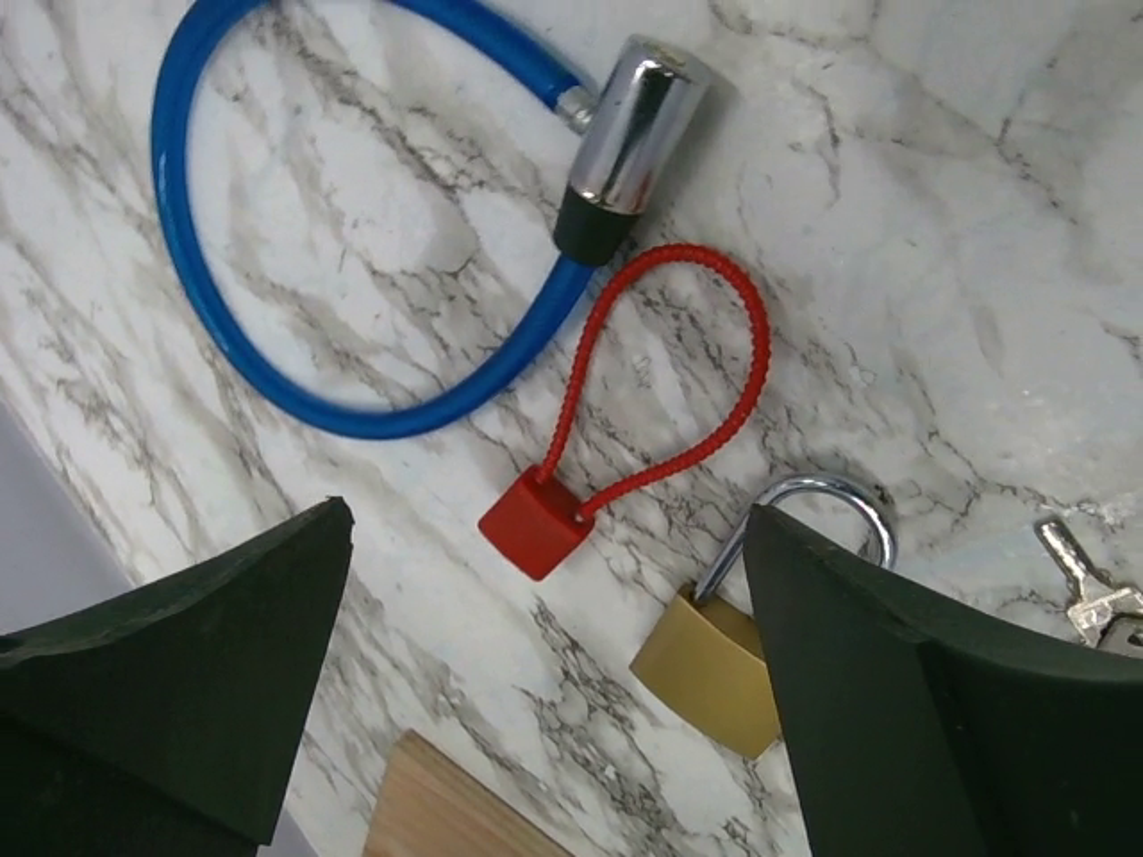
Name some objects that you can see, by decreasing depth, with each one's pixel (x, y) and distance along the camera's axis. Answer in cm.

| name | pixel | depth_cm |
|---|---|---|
| wooden board | [427, 806] | 37.8 |
| red cable lock | [536, 524] | 25.7 |
| brass padlock | [704, 659] | 24.6 |
| silver key | [1106, 613] | 19.2 |

